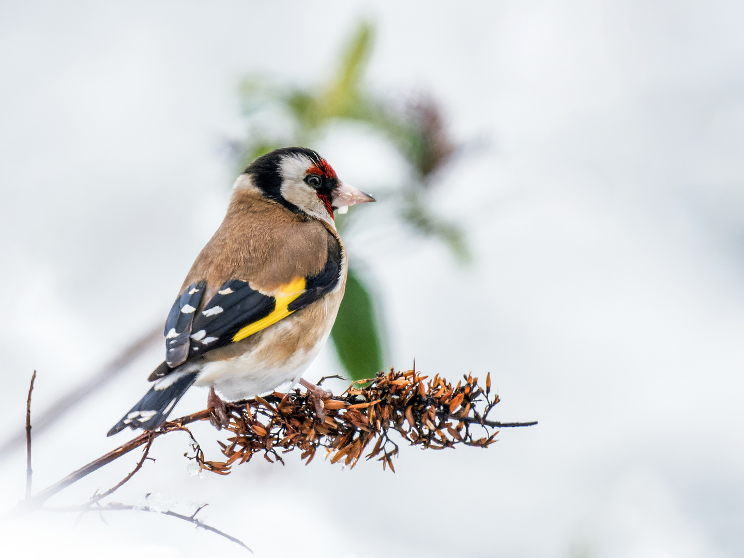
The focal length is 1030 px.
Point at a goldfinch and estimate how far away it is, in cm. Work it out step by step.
Pixel: (256, 288)
Opposite edges: (153, 428), (329, 165)
Size in pixels = √((329 − 153)² + (428 − 165)²) = 316 px
True size ≈ 9.5 cm
Distance from the camera = focal length × true size ÷ size in pixels = 1030 × 9.5 ÷ 316 = 31.0 cm
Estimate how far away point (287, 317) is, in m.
0.302
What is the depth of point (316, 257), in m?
0.325
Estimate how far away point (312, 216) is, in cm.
35.5
